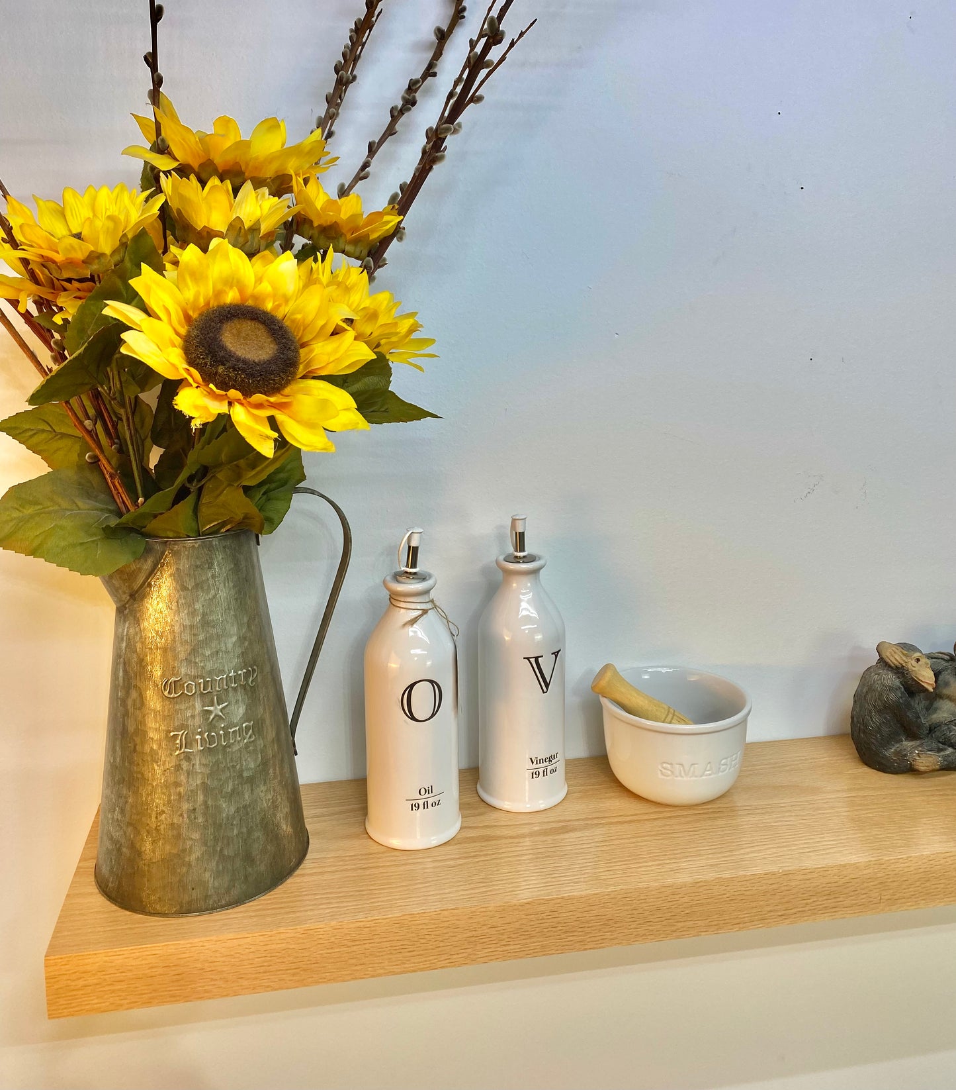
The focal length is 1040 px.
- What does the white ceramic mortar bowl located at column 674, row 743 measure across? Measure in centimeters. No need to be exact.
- 13 centimeters
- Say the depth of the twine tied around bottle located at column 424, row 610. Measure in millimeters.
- 790 millimeters
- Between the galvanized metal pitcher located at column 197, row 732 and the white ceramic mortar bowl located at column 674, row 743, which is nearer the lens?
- the galvanized metal pitcher
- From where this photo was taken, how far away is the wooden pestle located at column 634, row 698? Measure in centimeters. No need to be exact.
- 86 centimeters
